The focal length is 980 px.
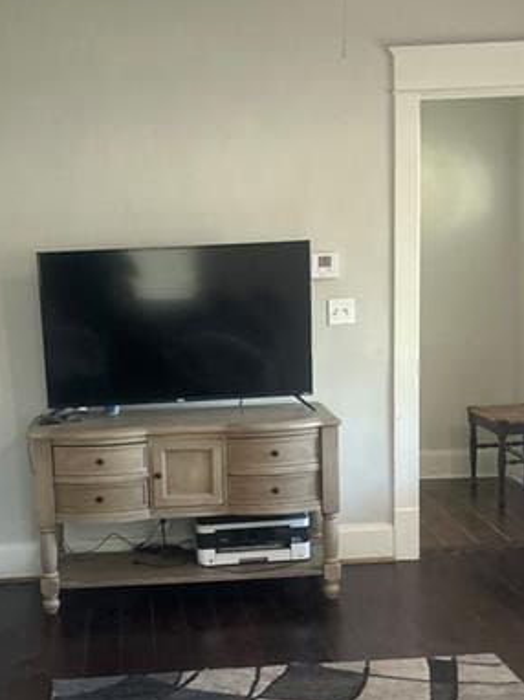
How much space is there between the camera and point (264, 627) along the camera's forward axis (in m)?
3.79

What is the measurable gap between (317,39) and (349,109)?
0.32m

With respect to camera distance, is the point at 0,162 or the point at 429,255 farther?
the point at 429,255

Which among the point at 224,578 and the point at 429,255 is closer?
the point at 224,578

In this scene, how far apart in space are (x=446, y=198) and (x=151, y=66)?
2349mm

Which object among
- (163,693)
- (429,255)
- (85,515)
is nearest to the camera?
(163,693)

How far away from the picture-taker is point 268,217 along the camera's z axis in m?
4.39

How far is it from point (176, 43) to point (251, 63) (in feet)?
1.10

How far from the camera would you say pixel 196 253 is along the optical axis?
413cm

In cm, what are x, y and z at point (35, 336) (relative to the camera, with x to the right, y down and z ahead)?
(-100, -6, 428)

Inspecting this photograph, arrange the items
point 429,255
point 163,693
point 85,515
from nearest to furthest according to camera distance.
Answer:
1. point 163,693
2. point 85,515
3. point 429,255

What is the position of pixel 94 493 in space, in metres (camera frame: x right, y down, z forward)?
(-0.68, 0.58, 3.89)

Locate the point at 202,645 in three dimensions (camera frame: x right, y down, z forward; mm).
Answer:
(-224, 1116, 3616)

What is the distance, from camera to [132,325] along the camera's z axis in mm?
4116

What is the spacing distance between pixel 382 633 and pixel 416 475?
3.33 ft

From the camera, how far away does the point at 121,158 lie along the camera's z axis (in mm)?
4292

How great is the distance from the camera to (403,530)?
14.9 feet

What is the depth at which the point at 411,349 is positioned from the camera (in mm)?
4498

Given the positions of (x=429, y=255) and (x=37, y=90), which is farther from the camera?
(x=429, y=255)

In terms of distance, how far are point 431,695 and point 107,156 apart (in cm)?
257

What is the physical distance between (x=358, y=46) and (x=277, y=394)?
1.55m

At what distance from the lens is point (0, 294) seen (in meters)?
4.25

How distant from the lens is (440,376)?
6.07 metres
